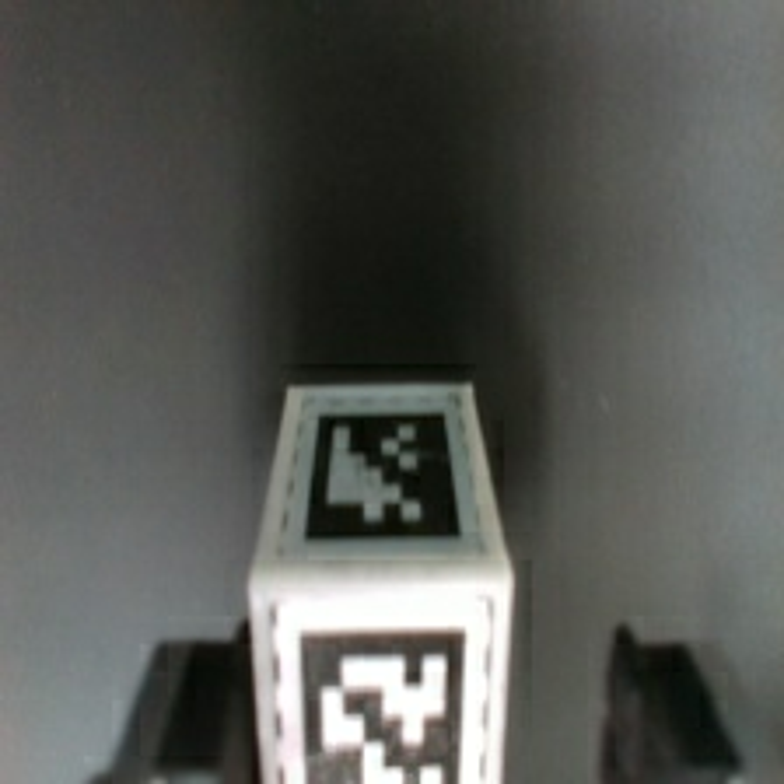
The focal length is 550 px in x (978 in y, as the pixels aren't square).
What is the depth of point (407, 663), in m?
0.067
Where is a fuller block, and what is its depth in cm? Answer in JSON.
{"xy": [383, 575], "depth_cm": 6.6}
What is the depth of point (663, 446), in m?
0.097
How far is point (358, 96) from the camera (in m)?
0.081
